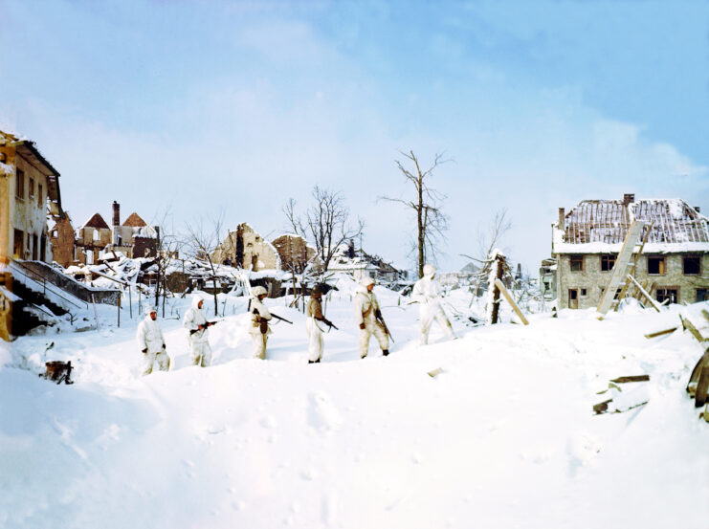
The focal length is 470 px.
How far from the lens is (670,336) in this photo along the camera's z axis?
6645 millimetres

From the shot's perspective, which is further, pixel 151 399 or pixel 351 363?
pixel 351 363

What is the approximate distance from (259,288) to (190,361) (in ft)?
7.48

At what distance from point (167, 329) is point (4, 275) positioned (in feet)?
17.1

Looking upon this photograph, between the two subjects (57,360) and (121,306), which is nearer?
(57,360)

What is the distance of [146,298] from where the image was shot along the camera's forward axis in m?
21.6

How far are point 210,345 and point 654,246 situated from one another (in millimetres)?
25225

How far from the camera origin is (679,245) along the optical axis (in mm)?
25750

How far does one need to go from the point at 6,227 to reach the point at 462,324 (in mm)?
15945

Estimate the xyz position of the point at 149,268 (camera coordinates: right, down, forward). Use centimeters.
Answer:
(-1141, 21, 2627)

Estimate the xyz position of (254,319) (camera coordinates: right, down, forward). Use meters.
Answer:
(-2.14, 1.17, 10.14)

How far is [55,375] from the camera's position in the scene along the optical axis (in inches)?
393

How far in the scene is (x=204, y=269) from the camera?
2472 cm

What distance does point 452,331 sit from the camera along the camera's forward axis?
1019cm

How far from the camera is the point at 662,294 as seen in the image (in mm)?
26656

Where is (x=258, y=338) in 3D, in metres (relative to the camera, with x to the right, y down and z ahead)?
(-2.06, 1.59, 10.16)

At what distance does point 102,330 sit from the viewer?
49.4 ft

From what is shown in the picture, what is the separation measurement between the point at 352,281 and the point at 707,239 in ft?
68.8

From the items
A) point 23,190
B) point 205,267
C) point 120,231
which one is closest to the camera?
point 23,190

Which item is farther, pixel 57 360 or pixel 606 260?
pixel 606 260

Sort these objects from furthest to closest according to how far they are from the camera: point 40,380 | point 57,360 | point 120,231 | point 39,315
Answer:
point 120,231, point 39,315, point 57,360, point 40,380

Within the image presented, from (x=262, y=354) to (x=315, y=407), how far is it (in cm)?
401

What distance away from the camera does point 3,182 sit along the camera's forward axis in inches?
639
